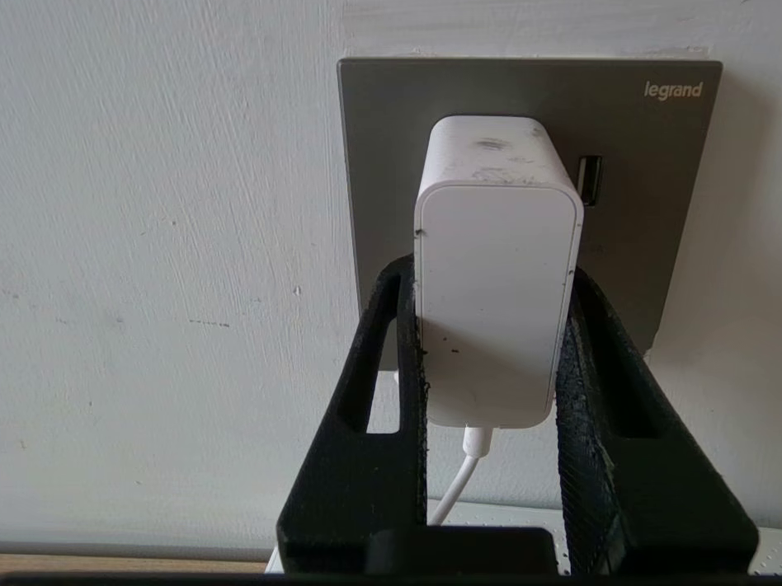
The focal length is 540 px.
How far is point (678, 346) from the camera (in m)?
0.17
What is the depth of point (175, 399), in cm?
19.2
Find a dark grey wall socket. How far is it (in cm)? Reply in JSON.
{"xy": [652, 158], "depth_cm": 13.1}
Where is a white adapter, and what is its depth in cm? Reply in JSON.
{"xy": [496, 274], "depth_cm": 10.2}
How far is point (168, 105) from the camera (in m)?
0.14
